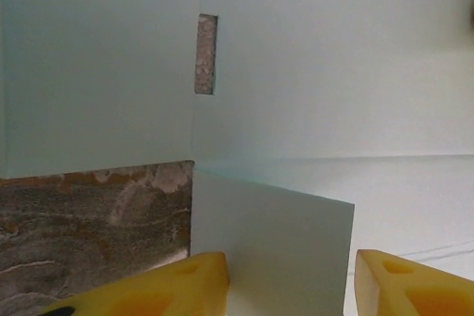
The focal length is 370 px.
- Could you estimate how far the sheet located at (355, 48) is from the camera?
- about 115 mm
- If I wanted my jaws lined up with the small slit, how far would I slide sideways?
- left: 22 mm
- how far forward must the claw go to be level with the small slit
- about 26 mm
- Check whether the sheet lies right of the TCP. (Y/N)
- Y
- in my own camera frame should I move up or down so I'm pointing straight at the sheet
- up
